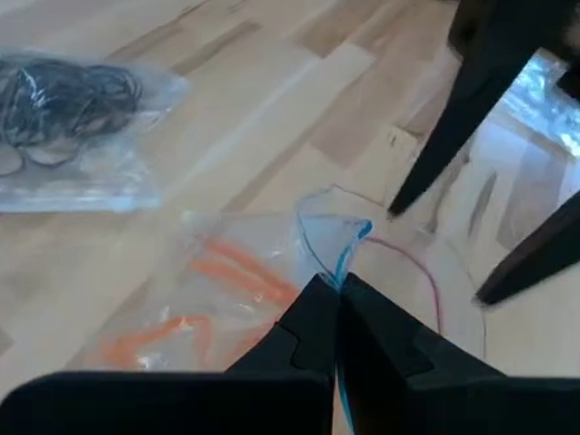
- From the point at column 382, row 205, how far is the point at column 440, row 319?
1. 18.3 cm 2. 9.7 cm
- 2
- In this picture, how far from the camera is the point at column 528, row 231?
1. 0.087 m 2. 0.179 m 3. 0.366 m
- 3
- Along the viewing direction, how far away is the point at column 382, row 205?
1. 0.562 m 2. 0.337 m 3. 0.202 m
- 2
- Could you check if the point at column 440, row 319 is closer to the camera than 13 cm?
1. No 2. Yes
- 1
